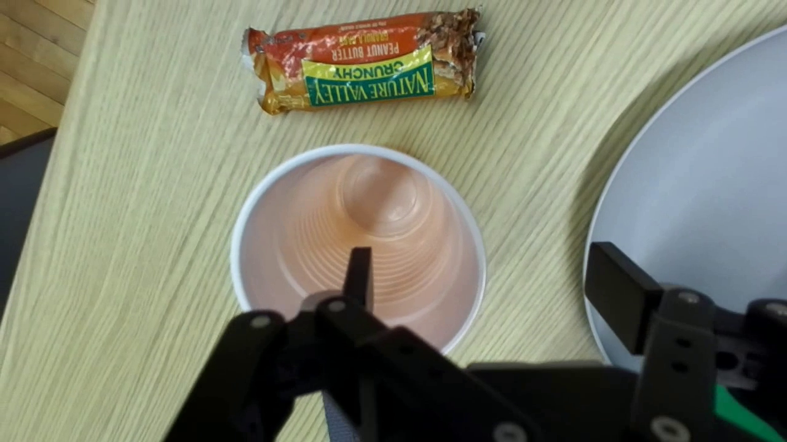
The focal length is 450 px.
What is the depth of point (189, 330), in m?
0.32
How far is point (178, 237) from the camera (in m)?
0.29
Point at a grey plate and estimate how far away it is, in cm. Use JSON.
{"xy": [695, 202], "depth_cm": 26.2}
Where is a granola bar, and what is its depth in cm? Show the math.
Position in the image: (369, 61)
Opposite edges: (255, 72), (476, 52)
Size in pixels = sqrt((476 - 255)^2 + (72 - 52)^2) = 222 px
Actual size: about 11.8 cm
Depth = focal length * actual size / size in pixels = 450 * 11.8 / 222 = 23.9 cm
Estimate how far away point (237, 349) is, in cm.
10.1
